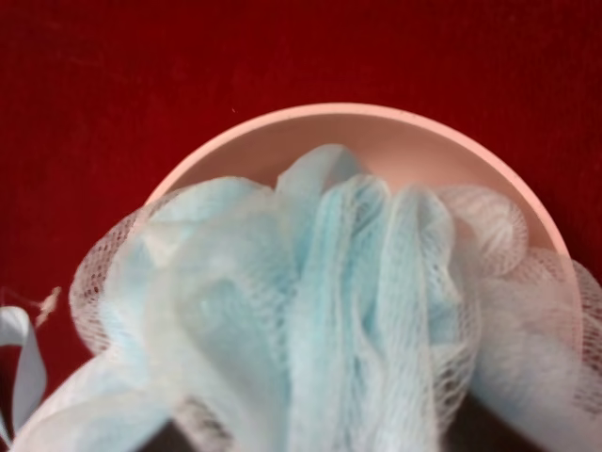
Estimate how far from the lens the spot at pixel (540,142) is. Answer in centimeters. About 24.0cm
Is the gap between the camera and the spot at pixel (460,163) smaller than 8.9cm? No
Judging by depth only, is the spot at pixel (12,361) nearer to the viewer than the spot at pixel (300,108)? No
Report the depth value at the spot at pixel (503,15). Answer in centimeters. About 23.2cm
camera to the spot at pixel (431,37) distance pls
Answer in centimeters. About 23.5cm
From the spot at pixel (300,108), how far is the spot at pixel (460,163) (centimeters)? About 5.4cm
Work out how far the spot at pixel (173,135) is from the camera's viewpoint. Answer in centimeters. About 24.9cm
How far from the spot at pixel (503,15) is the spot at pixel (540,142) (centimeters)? About 5.4cm
